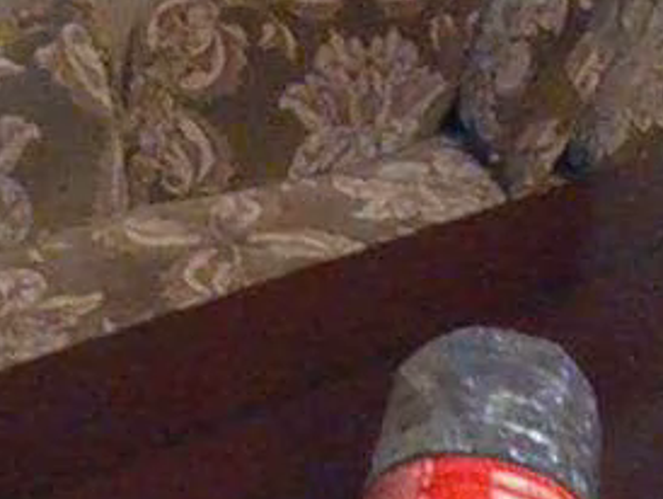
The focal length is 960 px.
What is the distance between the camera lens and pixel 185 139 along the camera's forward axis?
136.6cm

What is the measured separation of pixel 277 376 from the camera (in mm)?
364

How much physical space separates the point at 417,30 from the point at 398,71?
0.236ft

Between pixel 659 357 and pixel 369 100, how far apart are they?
1.142 meters

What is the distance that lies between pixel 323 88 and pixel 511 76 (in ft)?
0.953

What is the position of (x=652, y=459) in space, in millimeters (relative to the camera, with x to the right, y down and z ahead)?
(112, 73, 325)

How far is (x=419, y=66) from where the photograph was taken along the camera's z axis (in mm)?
1529

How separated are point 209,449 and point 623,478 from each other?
143 mm

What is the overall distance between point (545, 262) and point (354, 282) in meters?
0.090

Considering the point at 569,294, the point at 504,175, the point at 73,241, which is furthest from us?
the point at 504,175

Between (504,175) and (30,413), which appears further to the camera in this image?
(504,175)

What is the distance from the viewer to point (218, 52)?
1.368 m

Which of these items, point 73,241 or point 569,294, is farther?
point 73,241

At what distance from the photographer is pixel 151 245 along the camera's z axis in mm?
1280

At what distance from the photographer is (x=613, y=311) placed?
0.403 m

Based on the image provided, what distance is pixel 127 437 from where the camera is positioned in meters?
0.333

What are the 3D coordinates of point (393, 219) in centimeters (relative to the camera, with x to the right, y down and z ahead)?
(8.7, -4.0, 135.2)

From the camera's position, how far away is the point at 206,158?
1379 mm

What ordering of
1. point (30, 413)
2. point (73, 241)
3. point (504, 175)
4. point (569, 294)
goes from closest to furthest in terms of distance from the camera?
point (30, 413)
point (569, 294)
point (73, 241)
point (504, 175)

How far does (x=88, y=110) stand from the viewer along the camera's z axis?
132.4 cm

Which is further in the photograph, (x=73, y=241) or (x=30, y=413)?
(x=73, y=241)

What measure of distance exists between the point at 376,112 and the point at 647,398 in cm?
117.5

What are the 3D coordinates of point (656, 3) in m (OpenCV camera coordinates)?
(0.434, -0.324, 1.304)
